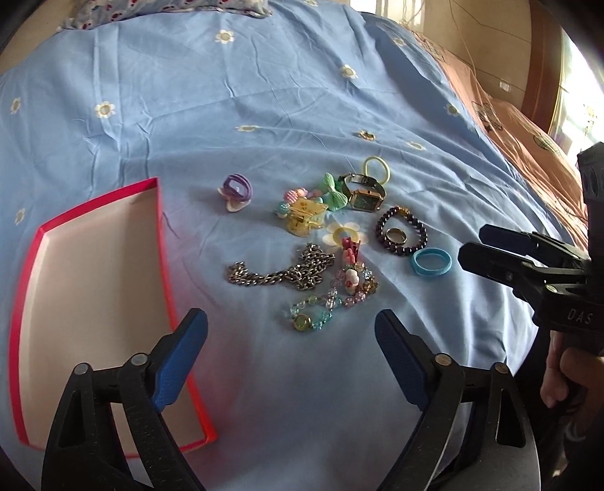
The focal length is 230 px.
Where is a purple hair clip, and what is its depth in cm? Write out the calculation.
Location: (238, 196)
Opposite edges: (223, 197), (251, 184)
Size in the image = sqrt((251 - 223)**2 + (197 - 184)**2) = 31 px
Actual size ~ 3.6 cm
Distance = focal length * actual size / size in the image = 230 * 3.6 / 31 = 26.7 cm
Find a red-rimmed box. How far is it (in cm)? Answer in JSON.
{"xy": [93, 299], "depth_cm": 16.2}
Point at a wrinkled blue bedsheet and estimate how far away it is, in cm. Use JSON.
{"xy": [173, 98], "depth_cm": 37.9}
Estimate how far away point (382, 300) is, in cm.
16.5
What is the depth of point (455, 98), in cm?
46.7
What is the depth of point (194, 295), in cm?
17.7
